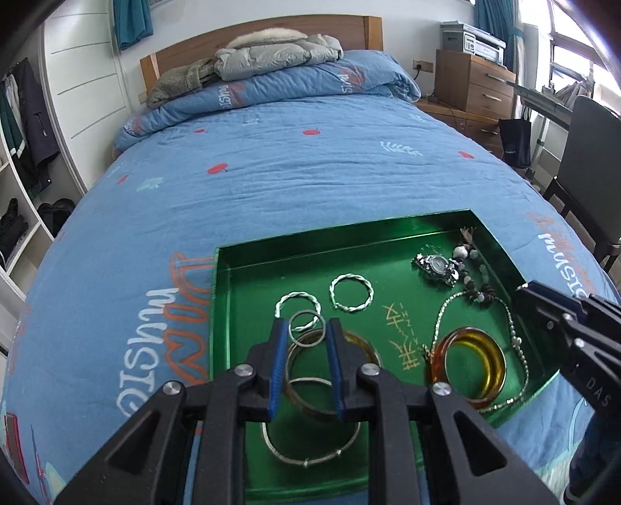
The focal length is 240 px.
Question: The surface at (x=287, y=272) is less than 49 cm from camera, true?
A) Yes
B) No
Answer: A)

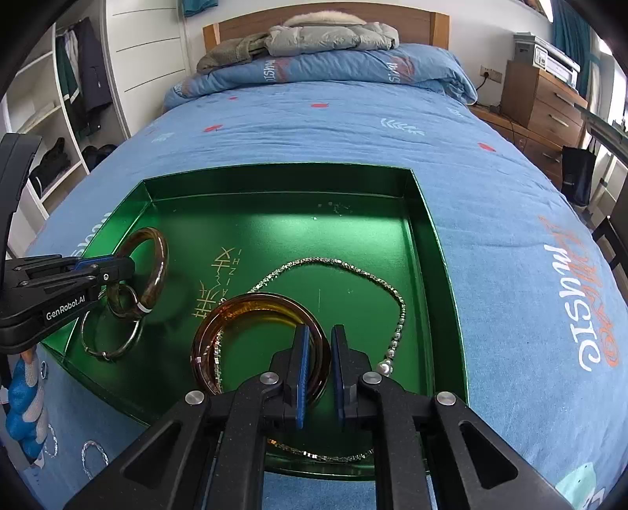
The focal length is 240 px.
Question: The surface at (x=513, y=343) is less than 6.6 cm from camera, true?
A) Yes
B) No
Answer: B)

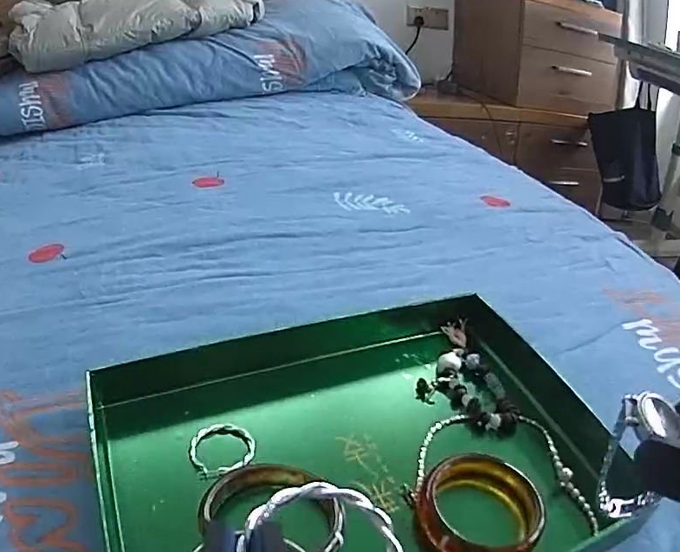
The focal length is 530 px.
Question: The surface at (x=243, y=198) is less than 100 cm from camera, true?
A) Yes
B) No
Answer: A)

